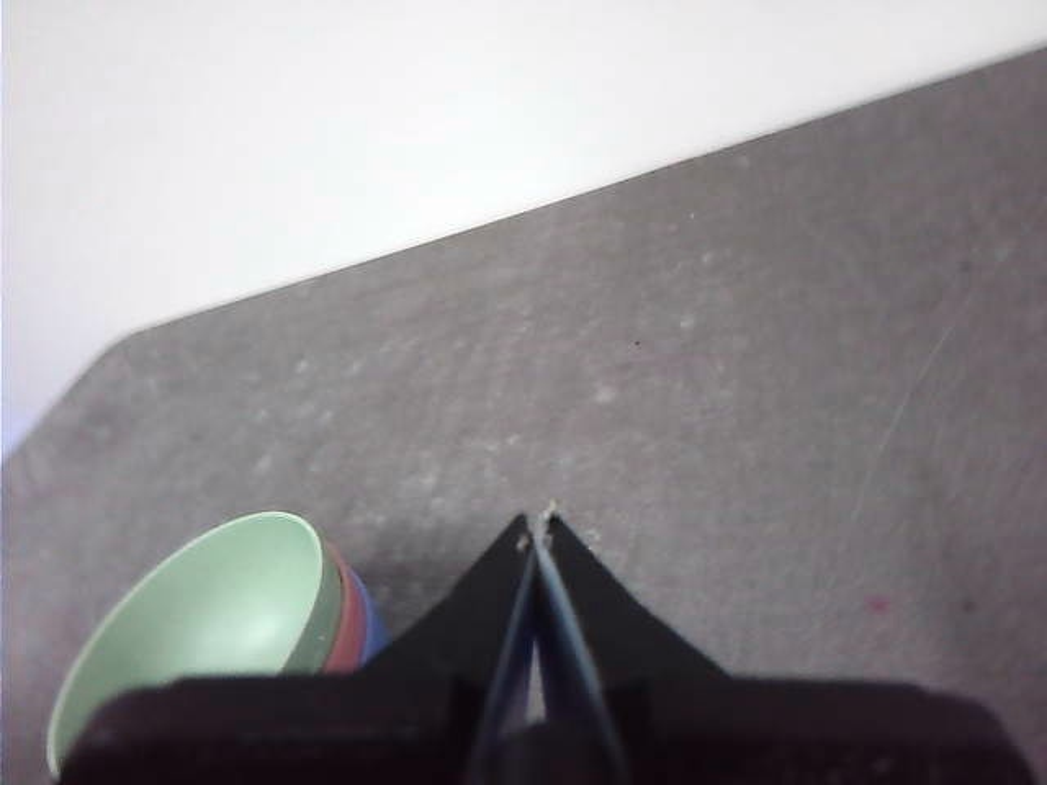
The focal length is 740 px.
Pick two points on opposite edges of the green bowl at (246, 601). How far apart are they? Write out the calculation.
Actual size ≈ 15.0 cm
Opposite edges: (65, 680), (336, 571)
Apparent size = sqrt((336 - 65)^2 + (680 - 571)^2) = 292 px
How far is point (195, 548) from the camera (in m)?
0.410
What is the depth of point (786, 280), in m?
0.556
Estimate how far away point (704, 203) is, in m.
0.685
